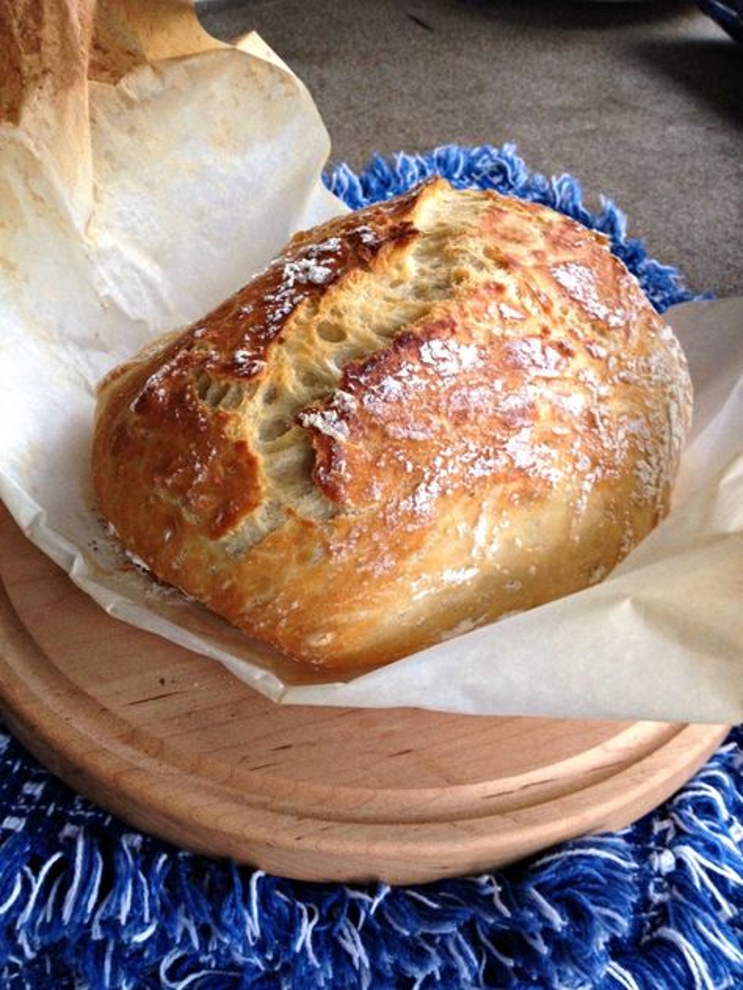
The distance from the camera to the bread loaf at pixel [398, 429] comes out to 57.3 cm.
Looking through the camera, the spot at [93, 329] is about 70.4 cm away.
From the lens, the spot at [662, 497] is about 62.6 cm away.
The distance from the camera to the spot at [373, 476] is 56.9 cm.
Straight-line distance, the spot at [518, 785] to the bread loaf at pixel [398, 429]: 12.8 cm.
